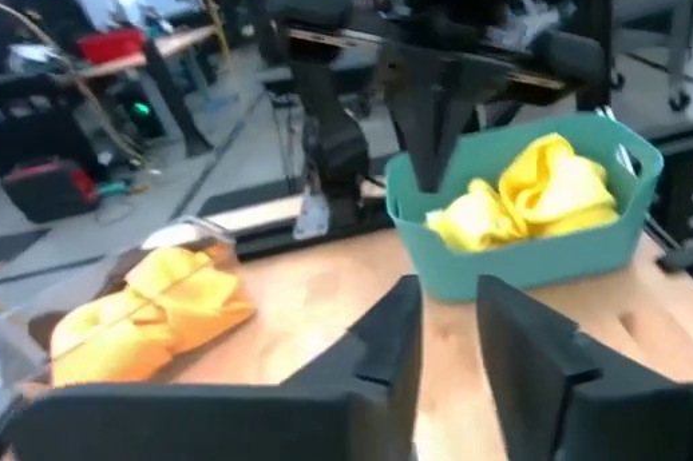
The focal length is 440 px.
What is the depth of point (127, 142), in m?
4.036
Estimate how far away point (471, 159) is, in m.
0.551
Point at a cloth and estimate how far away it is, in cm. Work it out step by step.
Position in the image: (183, 302)
Opposite edges: (122, 290), (166, 363)
Size in pixels = √((166 - 122)² + (363 - 290)²) = 85 px
Real size ≈ 9.5 cm
Distance from the camera = focal length · real size / size in pixels = 440 · 9.5 / 85 = 49.2 cm
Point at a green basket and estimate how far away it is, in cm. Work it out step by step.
Position in the image: (534, 262)
Opposite edges: (399, 231), (656, 179)
Size in pixels = √((656 - 399)² + (231 - 179)²) = 262 px
Real size ≈ 24.6 cm
Distance from the camera = focal length · real size / size in pixels = 440 · 24.6 / 262 = 41.3 cm
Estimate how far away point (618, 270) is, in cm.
46.8
